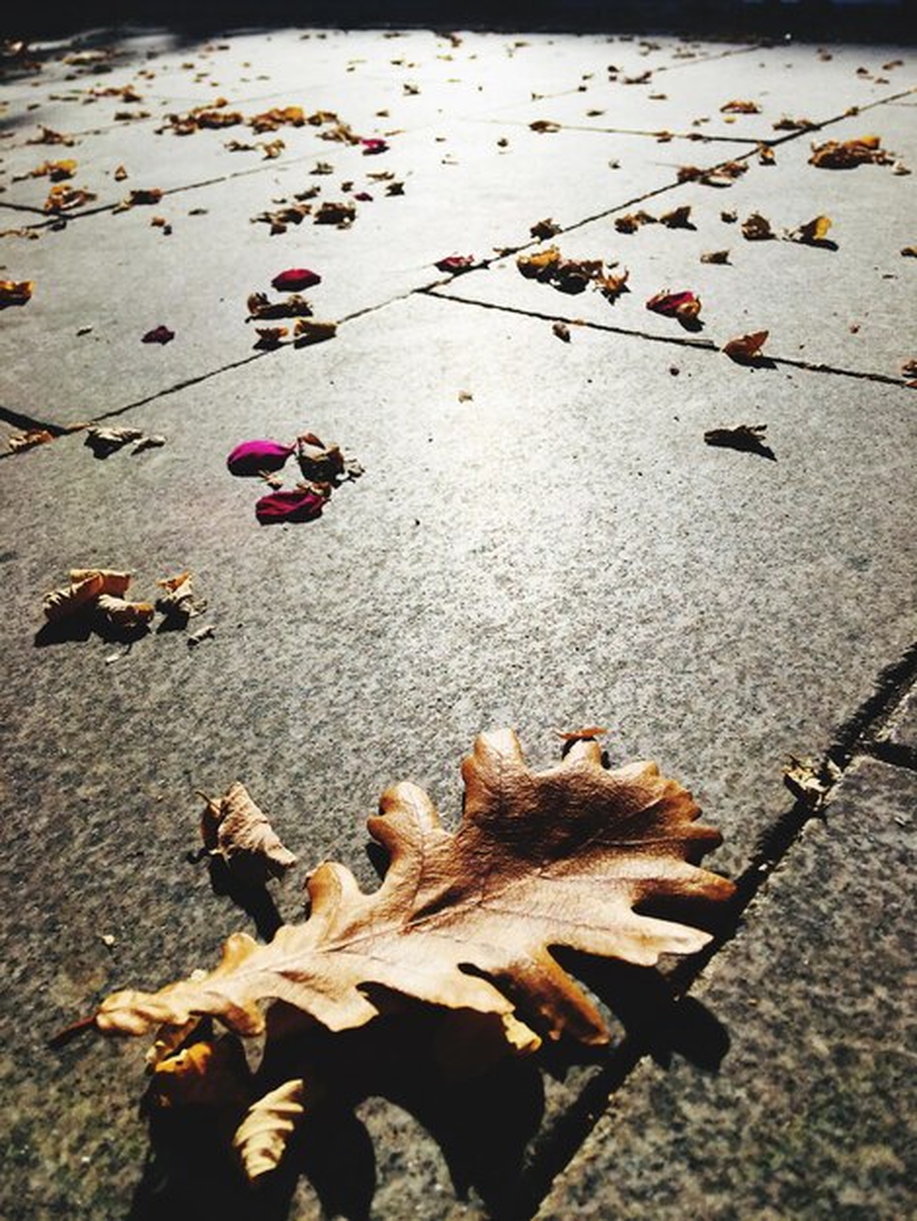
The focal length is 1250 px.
Tell me the distance between the camera and the dried leaf fragment at 477,905.
a. 11.7 cm
b. 22.3 cm
-> b
